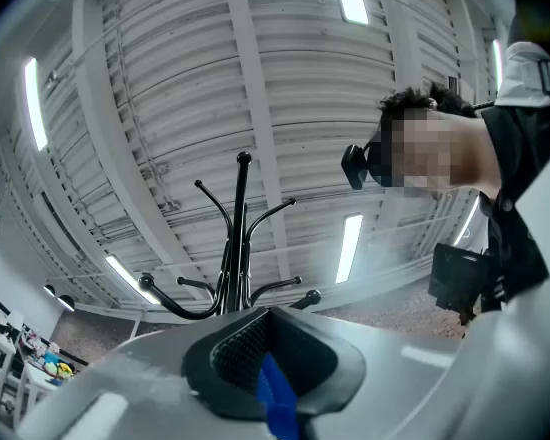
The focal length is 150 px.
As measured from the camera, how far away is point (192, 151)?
52.50 inches

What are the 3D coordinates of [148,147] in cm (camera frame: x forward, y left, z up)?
(119.8, 130.3, 78.5)

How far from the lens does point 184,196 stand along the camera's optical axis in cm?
155.8

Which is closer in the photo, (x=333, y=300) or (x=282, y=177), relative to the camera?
(x=282, y=177)

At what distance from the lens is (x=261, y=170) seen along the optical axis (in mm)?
1433

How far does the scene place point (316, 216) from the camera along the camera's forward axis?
1.988 meters

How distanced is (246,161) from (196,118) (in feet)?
4.830

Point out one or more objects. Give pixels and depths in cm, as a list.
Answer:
- rack [236,231]: 21.8 cm

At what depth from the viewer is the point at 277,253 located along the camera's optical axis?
2.061 metres

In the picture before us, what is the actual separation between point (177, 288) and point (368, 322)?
3502 mm

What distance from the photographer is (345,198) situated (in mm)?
1912

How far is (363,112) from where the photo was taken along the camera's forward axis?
1366mm

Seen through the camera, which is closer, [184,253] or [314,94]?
[314,94]

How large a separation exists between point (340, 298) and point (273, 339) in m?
3.148

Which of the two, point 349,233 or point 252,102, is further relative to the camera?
point 349,233

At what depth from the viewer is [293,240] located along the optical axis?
2.135m

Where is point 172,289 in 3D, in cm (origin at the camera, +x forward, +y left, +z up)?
(213.6, 177.9, -120.9)

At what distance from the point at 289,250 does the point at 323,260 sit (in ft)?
2.534
